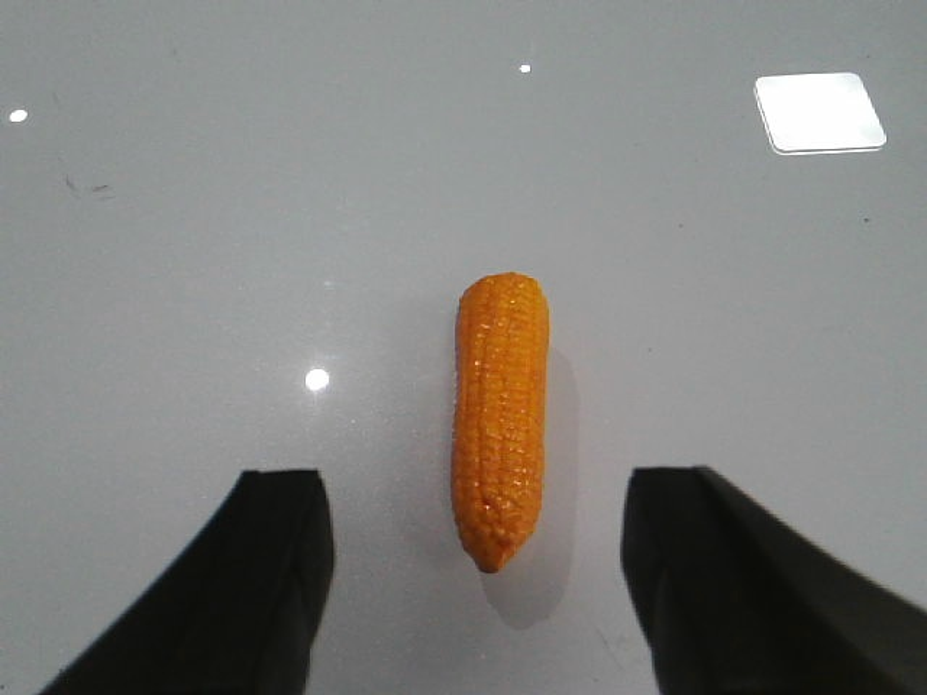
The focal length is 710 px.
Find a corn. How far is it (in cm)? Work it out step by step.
Pixel: (497, 477)
Opposite edges: (495, 571), (504, 274)
Span in pixels = √((504 - 495)² + (571 - 274)²) = 297 px
Physical span ≈ 13.1 cm
Depth = focal length × physical span / span in pixels = 710 × 13.1 / 297 = 31.3 cm
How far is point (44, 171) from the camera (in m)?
0.456
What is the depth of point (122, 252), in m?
0.414
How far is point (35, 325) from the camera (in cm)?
38.9
